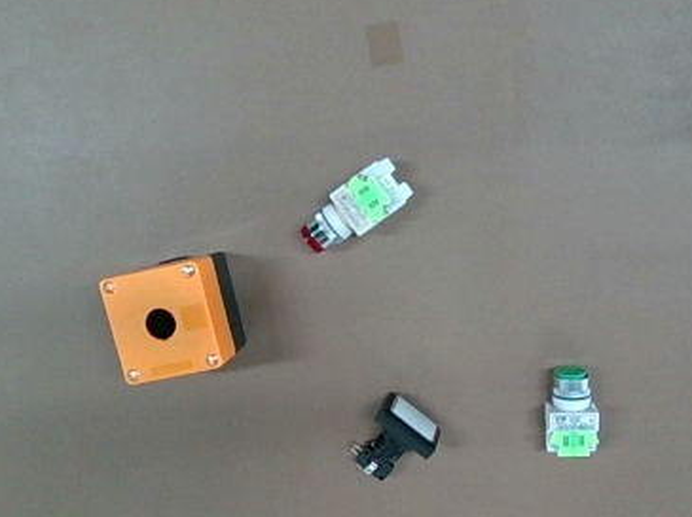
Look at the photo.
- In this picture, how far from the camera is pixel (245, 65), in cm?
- The distance from the camera to pixel (245, 65) is 55.0 centimeters.
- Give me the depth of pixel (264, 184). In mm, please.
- Pixel (264, 184) has a depth from the camera of 561 millimeters.
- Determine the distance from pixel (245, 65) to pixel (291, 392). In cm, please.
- The distance separating pixel (245, 65) and pixel (291, 392) is roughly 25.0 centimeters.
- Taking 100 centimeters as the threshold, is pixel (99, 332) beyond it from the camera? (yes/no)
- No.
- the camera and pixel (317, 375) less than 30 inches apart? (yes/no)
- Yes.
